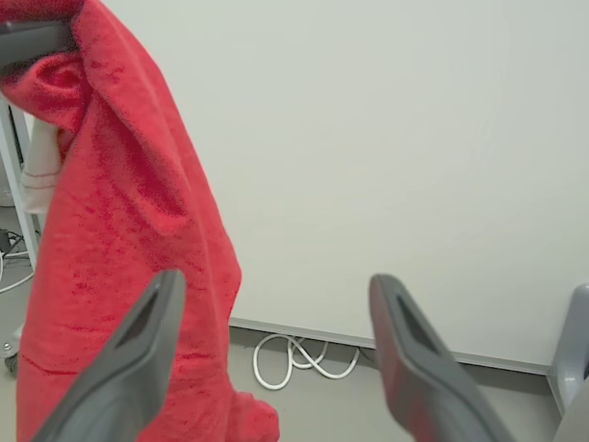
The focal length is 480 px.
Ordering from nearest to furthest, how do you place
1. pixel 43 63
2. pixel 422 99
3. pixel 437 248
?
pixel 43 63
pixel 422 99
pixel 437 248

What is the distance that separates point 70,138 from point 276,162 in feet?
1.976

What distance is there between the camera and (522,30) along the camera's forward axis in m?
0.606

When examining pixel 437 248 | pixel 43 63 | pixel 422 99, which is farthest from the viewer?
pixel 437 248

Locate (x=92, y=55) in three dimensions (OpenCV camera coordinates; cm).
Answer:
(-6.0, -4.9, 14.2)

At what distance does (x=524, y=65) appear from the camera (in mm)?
619

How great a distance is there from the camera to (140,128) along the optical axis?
14.5 centimetres

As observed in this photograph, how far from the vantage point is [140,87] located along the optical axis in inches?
5.77

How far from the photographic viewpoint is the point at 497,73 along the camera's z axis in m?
0.631

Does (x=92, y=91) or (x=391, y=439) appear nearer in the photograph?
(x=92, y=91)

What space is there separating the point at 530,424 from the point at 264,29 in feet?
2.450

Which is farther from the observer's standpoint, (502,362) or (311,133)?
(502,362)

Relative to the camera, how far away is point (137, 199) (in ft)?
0.503

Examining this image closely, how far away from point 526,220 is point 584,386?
27.3 cm

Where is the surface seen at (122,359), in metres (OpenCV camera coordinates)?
(-0.029, 0.023, 0.077)

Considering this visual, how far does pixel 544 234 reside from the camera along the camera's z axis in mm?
693

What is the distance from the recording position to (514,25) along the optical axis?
60.5cm

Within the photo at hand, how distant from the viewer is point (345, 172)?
2.401 ft

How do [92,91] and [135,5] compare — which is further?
[135,5]

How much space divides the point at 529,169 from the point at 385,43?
10.31 inches

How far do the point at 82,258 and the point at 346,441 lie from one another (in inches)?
26.66

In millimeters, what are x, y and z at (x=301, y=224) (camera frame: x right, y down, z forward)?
(10, 7, 785)

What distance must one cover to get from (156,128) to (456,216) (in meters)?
0.635
